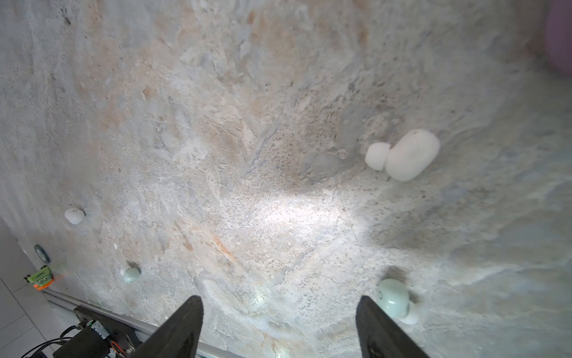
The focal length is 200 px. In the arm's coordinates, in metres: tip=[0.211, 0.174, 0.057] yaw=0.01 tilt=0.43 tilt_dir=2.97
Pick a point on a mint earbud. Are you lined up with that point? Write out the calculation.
Mint earbud: pixel (393, 299)
Going straight down, the gripper lands at: (307, 244)
Gap right in the image: about 0.055 m
Gap up in the image: about -0.019 m
Image right, in the arm's axes = (cos(yaw), sin(yaw)) = (cos(0.01), sin(0.01)) = (1.000, 0.010)
Image up, in the arm's axes = (-sin(yaw), cos(yaw)) = (-0.010, 1.000)
Move = gap right * image right + gap up * image up = 0.055 * (1.000, 0.010) + (-0.019) * (-0.010, 1.000) = (0.055, -0.018) m
Target = tip + move = (0.211, 0.174) + (0.055, -0.018) = (0.266, 0.156) m
Length of the move = sqrt(0.055^2 + (-0.018)^2) = 0.058 m
Lined up (within 0.02 m)? 0.058 >= 0.02, so no
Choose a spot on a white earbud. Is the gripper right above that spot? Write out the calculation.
White earbud: pixel (402, 155)
Going straight down, the gripper lands at: (307, 244)
Gap right in the image: about 0.042 m
Gap up in the image: about 0.064 m
Image right, in the arm's axes = (cos(yaw), sin(yaw)) = (cos(0.01), sin(0.01)) = (1.000, 0.010)
Image up, in the arm's axes = (-sin(yaw), cos(yaw)) = (-0.010, 1.000)
Move = gap right * image right + gap up * image up = 0.042 * (1.000, 0.010) + 0.064 * (-0.010, 1.000) = (0.041, 0.064) m
Target = tip + move = (0.211, 0.174) + (0.041, 0.064) = (0.252, 0.238) m
Length of the move = sqrt(0.041^2 + 0.064^2) = 0.076 m
Lined up (within 0.02 m)? 0.076 >= 0.02, so no
